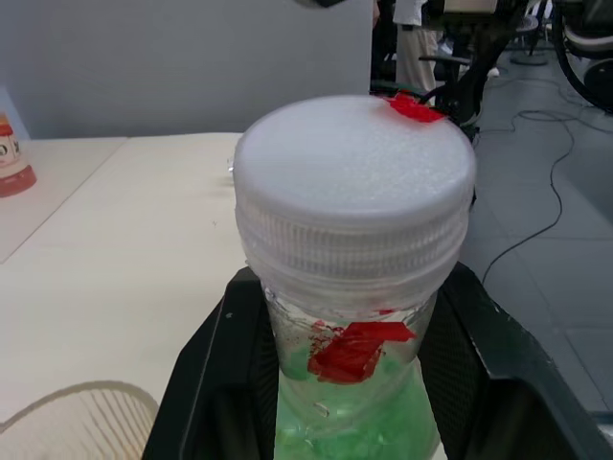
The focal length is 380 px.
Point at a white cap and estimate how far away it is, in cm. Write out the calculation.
Location: (354, 191)
Opposite edges: (235, 208), (468, 203)
Apparent size = sqrt((468 - 235)^2 + (208 - 203)^2) = 233 px
Actual size ≈ 3.5 cm
Depth = focal length * actual size / apparent size = 380 * 3.5 / 233 = 5.7 cm
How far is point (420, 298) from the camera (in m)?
0.060
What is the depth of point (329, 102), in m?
0.069
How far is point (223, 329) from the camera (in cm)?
6.4
